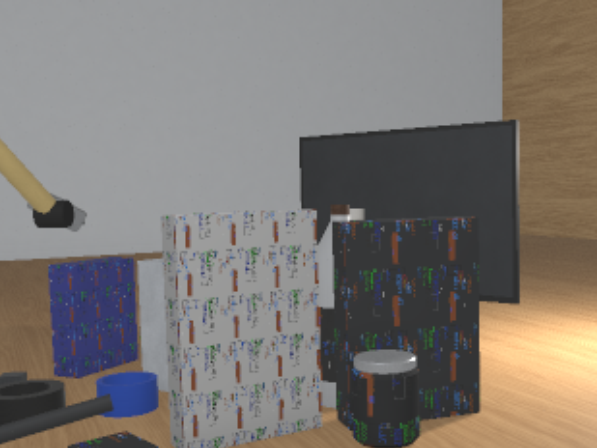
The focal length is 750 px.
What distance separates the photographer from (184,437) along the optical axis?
96.7cm

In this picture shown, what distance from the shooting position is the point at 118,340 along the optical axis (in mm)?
1501

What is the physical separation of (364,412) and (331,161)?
75.2 centimetres

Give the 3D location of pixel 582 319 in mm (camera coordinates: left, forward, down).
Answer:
(-701, 1807, 236)

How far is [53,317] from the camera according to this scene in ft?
4.700

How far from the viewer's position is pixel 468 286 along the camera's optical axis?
107.9 cm

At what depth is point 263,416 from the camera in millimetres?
1018

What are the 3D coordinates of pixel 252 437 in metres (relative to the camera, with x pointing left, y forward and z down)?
(0.062, 1.010, 0.286)

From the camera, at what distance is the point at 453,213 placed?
55.38 inches

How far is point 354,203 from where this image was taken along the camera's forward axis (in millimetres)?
1574

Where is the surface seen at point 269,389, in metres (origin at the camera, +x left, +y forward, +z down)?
(0.039, 1.020, 0.224)

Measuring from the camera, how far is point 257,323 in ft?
3.314

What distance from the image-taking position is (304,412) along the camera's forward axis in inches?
41.19

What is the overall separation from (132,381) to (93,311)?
0.256 m
